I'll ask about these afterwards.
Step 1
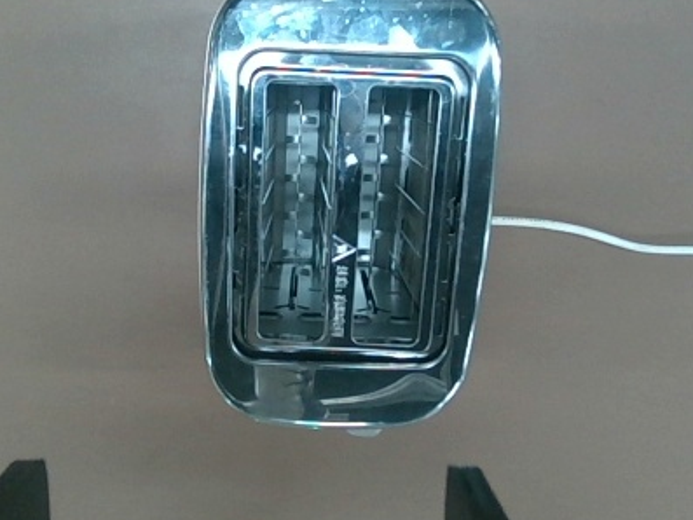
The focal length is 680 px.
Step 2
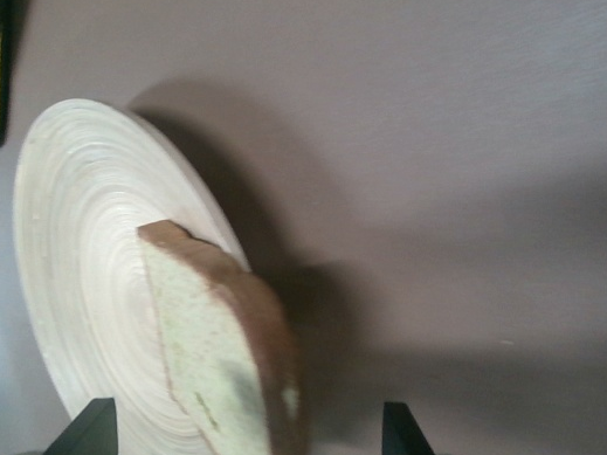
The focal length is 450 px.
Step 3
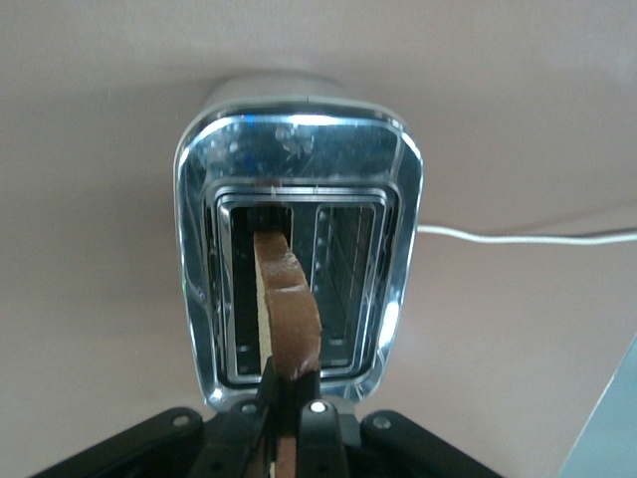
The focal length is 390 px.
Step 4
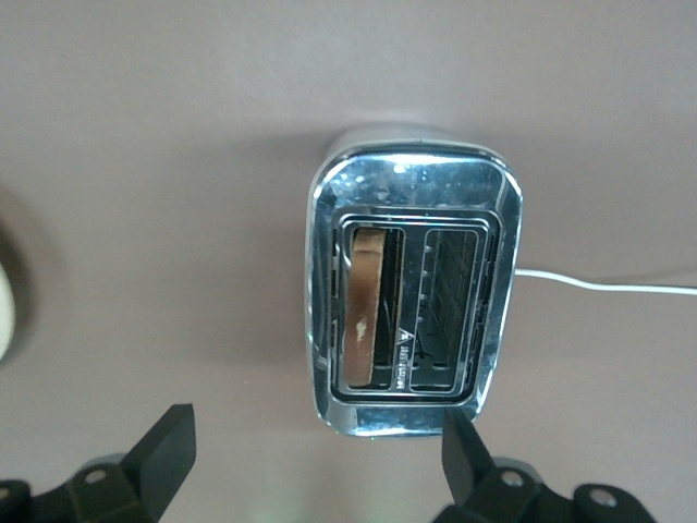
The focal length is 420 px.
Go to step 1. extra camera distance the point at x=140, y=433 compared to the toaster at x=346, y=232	0.22 m
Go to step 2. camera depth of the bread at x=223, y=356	0.18 m
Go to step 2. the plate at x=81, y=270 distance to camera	0.36 m
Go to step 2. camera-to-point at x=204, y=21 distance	0.25 m
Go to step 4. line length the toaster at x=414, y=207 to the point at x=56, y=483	0.69 m
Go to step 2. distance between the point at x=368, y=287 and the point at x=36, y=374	0.55 m
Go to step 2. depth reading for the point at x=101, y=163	0.29 m
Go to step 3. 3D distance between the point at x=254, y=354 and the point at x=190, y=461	0.19 m
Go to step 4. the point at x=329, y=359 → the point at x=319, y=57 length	0.30 m
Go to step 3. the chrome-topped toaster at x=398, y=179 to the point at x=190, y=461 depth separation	0.13 m
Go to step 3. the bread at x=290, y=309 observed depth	0.15 m
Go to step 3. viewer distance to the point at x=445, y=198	0.46 m
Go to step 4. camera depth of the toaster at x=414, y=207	0.29 m
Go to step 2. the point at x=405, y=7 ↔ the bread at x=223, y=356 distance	0.15 m
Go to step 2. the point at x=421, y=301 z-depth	0.19 m
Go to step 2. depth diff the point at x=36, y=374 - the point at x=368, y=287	0.36 m
